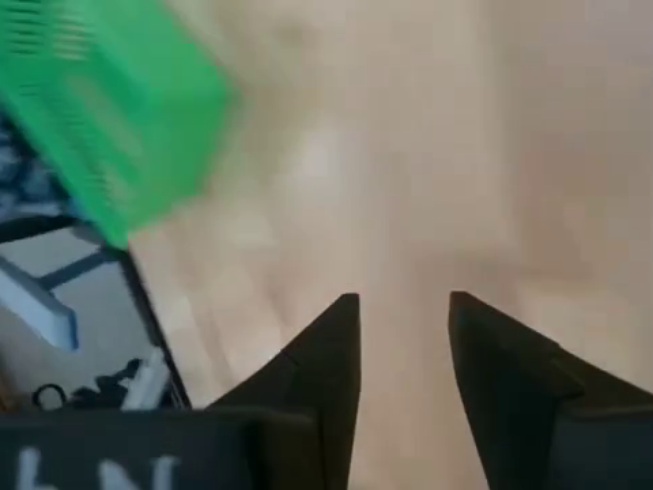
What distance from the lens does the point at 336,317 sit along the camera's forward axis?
0.300ft

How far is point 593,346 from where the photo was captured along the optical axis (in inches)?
6.05

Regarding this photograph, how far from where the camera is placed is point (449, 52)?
151 mm

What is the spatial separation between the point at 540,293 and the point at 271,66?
0.502 ft

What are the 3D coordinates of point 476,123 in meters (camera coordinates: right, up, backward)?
(0.054, 0.044, -0.154)

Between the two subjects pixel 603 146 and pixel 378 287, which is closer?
pixel 603 146

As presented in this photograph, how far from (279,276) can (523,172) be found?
0.502 ft

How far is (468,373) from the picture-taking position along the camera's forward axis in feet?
0.294

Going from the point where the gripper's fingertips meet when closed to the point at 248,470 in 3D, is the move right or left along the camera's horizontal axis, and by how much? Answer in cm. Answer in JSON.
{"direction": "left", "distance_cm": 2.7}

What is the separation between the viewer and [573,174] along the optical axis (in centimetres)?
13.6

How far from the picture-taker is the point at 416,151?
17.3cm

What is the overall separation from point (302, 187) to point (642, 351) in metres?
0.160

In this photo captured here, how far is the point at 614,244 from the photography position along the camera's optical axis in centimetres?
13.5

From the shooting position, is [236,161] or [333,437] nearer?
[333,437]

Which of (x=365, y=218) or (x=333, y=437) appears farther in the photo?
(x=365, y=218)

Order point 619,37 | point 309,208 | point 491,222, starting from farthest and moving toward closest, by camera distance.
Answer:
1. point 309,208
2. point 491,222
3. point 619,37

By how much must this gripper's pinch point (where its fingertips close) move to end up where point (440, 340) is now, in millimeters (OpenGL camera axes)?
(33, -26, -94)

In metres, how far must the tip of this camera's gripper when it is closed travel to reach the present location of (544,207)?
0.073

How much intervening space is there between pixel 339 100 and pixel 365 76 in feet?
0.055

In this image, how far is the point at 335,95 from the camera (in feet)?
0.616

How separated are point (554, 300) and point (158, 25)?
223mm

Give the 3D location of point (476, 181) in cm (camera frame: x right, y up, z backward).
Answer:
(5.7, 2.4, -16.1)

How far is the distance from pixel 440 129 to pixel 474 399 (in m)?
0.109

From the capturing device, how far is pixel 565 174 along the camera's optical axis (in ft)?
0.452

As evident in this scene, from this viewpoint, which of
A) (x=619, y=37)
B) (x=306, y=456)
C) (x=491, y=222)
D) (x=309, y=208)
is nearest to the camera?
(x=306, y=456)

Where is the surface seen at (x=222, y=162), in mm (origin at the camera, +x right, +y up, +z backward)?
(-59, 47, -258)

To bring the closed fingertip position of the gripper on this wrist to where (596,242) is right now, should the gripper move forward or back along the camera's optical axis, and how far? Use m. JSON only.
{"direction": "forward", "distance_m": 0.031}
